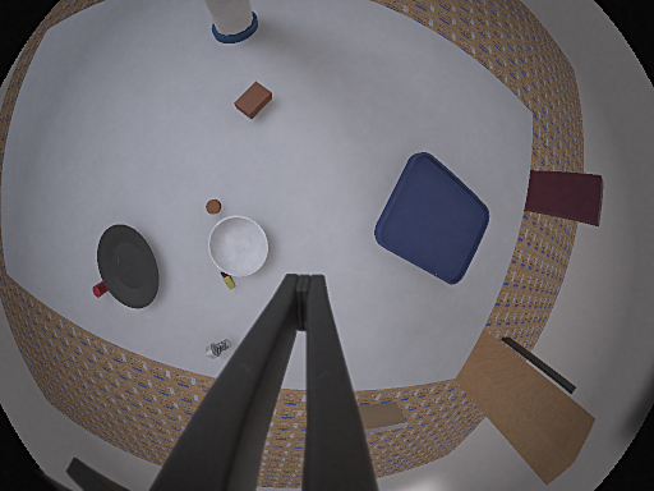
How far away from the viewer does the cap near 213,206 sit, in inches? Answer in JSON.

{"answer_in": 13.4}

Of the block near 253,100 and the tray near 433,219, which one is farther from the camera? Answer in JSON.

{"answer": "tray"}

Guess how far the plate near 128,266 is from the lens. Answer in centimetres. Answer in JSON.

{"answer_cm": 33.3}

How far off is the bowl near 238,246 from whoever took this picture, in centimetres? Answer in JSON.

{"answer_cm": 37.2}

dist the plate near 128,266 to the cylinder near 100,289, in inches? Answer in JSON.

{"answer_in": 3.9}

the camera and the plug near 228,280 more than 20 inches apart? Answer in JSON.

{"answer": false}

